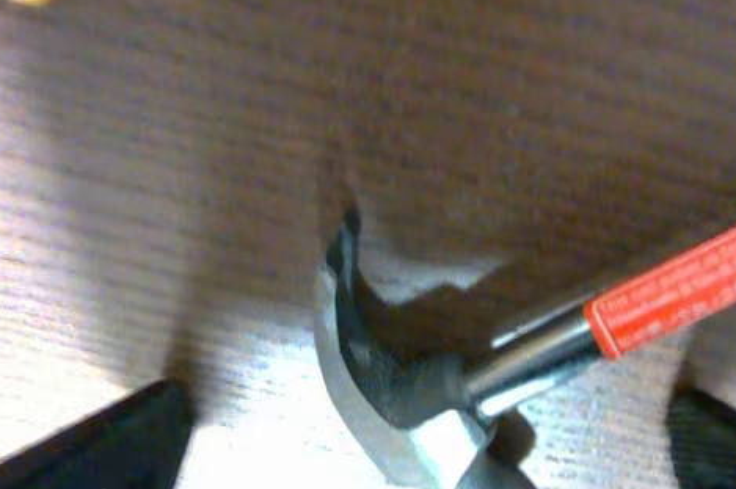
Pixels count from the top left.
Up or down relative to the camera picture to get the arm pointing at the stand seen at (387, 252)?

no stand in this image

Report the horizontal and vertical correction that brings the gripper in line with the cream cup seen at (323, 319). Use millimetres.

no cream cup visible

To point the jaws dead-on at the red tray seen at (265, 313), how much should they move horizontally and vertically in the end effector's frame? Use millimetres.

not in frame

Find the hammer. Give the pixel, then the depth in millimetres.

(443, 381), 81 millimeters

